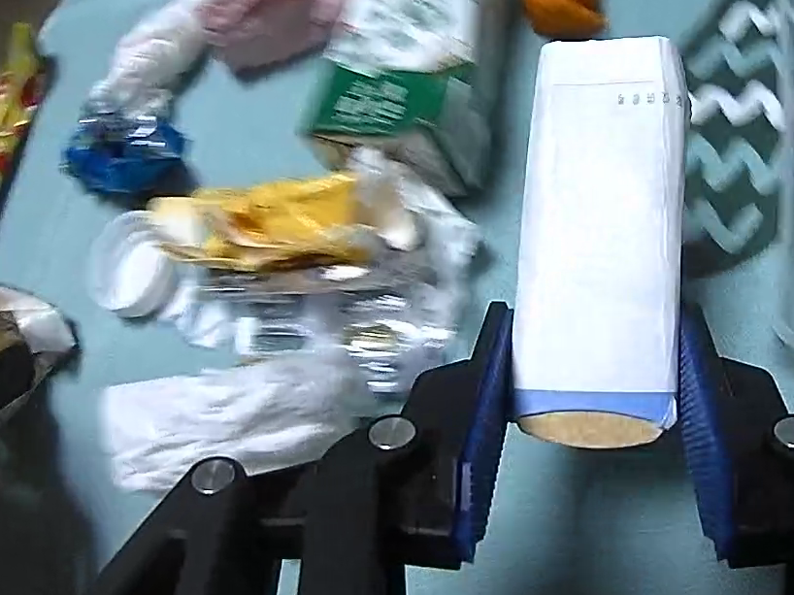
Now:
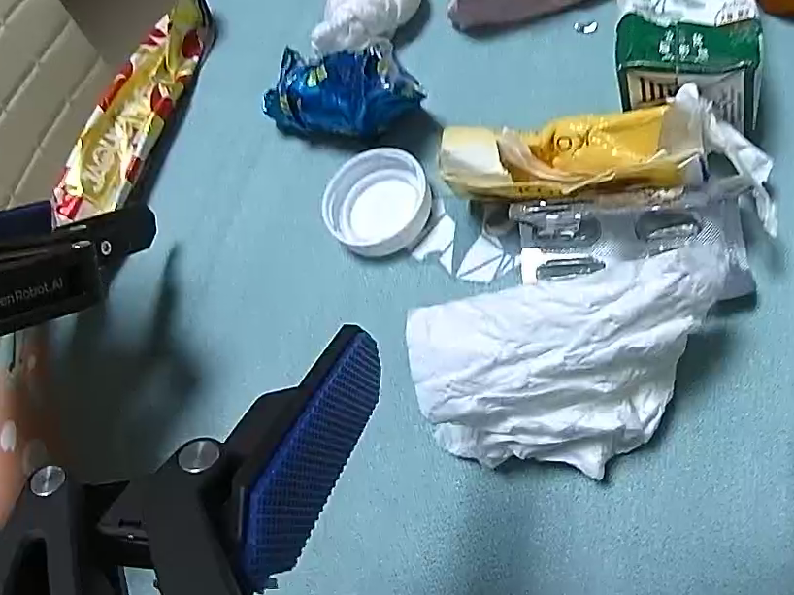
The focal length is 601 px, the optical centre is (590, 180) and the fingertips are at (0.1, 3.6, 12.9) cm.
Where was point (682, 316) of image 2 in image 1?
[302, 424]
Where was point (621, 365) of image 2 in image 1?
[257, 463]
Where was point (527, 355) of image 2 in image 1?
[176, 444]
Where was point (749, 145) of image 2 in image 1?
[449, 210]
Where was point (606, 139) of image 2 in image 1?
[296, 209]
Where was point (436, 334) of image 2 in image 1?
[118, 414]
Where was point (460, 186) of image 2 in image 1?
[175, 258]
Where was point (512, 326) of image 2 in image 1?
[163, 417]
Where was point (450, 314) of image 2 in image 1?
[125, 396]
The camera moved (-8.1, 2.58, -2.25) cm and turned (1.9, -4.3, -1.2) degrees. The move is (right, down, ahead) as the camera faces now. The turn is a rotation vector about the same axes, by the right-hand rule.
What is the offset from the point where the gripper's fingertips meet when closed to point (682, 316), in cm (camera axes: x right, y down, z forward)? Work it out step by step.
In image 1: (302, 424)
Lens distortion: too large to triangulate
Depth by eye ≈ 14.4 cm
Right of the camera ≈ 2.3 cm
Down from the camera ≈ 3.4 cm
Offset = (right, down, depth) − fingertips = (2.3, 3.4, 14.4) − (0.1, 3.6, 12.9) = (2.2, -0.2, 1.5) cm
Between the fingers? no
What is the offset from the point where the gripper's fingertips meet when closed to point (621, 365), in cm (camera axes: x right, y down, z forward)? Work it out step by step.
In image 1: (257, 463)
Lens distortion: too large to triangulate
Depth by eye ≈ 14.3 cm
Right of the camera ≈ 0.8 cm
Down from the camera ≈ 4.6 cm
Offset = (right, down, depth) − fingertips = (0.8, 4.6, 14.3) − (0.1, 3.6, 12.9) = (0.7, 1.0, 1.4) cm
Between the fingers? maybe
